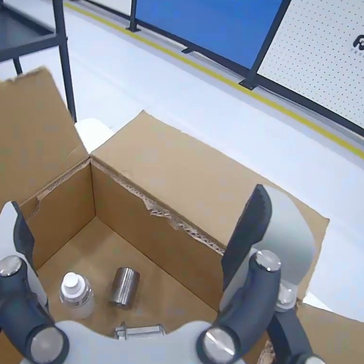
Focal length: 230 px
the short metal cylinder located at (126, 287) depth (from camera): 0.332 meters
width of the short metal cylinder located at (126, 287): 0.037 meters
